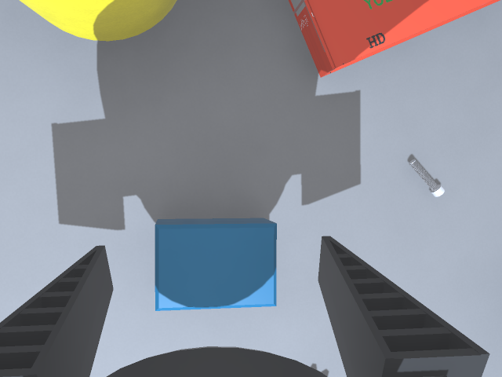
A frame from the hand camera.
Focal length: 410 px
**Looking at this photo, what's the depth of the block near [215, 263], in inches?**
5.3 in

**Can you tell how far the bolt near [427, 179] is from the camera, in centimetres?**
16.8 cm

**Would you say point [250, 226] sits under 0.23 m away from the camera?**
Yes

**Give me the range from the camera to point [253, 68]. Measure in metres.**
0.158 m

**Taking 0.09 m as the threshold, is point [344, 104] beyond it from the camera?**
Yes

